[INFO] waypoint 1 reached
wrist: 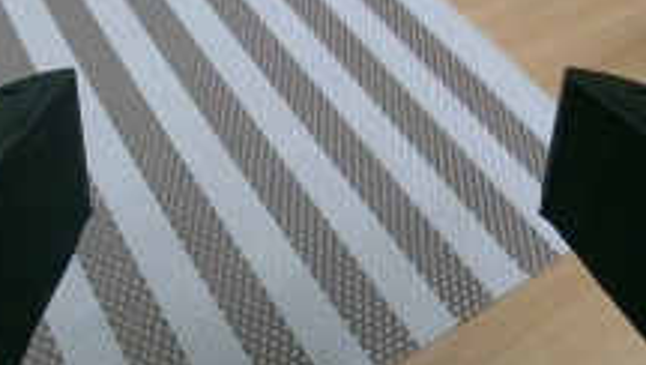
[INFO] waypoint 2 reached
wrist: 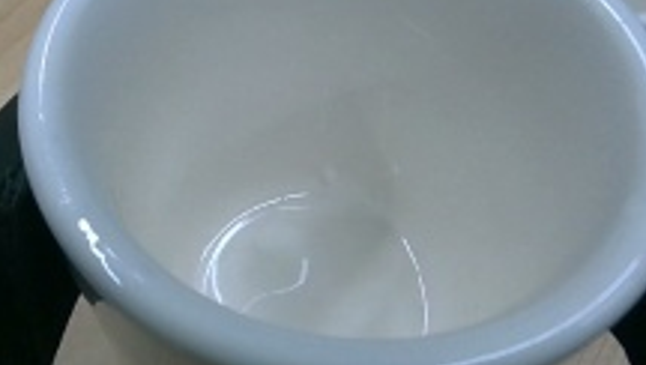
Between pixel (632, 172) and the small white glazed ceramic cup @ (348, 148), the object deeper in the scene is the small white glazed ceramic cup @ (348, 148).
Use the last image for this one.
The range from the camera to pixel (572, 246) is 8.5 cm.
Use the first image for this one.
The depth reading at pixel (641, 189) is 8.8 cm.
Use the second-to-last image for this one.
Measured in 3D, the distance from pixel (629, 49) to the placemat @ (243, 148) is 13.2 cm.
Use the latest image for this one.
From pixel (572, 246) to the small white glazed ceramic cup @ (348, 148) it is 5.5 cm.
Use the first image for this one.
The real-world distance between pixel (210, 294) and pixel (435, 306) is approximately 5.2 cm.
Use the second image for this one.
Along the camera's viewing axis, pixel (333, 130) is 12.8 cm out.
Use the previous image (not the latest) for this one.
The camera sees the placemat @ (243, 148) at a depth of 17.2 cm.
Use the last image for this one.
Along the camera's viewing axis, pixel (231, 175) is 12.8 cm out.
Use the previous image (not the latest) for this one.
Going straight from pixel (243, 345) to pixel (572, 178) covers 7.8 cm.
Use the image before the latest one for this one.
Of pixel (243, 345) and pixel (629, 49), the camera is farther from pixel (629, 49).
